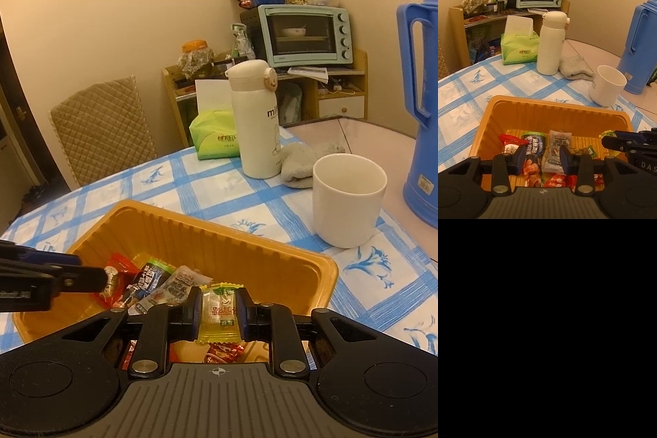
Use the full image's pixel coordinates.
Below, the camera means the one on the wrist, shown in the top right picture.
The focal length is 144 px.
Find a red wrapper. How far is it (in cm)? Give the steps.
Position in the image: (510, 140)
Edges: (500, 139), (528, 143)
Span in pixels = √((528 − 500)² + (143 − 139)²) = 28 px
Real span ≈ 4.9 cm
Distance = focal length × real span ÷ span in pixels = 144 × 4.9 ÷ 28 = 25.2 cm
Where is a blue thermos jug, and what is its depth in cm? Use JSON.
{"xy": [645, 43], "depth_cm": 30.6}
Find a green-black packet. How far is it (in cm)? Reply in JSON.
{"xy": [533, 143], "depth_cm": 25.0}
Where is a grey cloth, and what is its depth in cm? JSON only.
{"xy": [575, 68], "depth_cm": 41.3}
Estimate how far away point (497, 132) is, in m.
0.248
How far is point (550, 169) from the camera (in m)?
0.216
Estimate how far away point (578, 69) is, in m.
0.407
